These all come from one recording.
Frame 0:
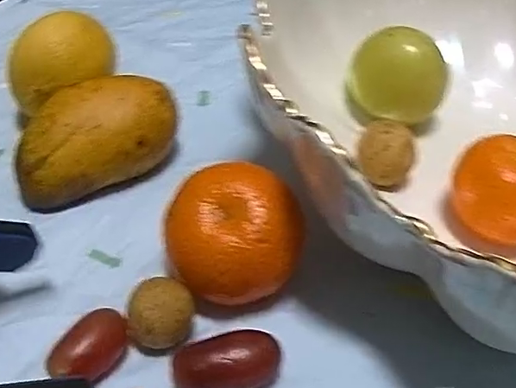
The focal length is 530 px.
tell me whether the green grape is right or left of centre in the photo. right
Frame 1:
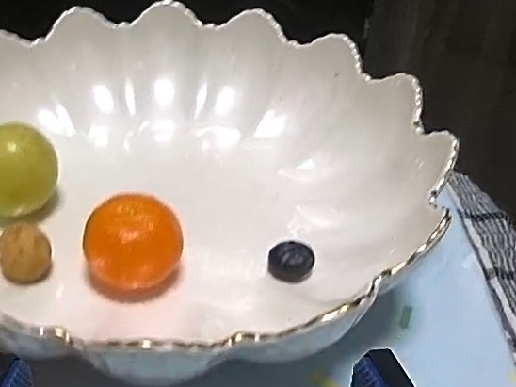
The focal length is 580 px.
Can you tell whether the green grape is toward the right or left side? left
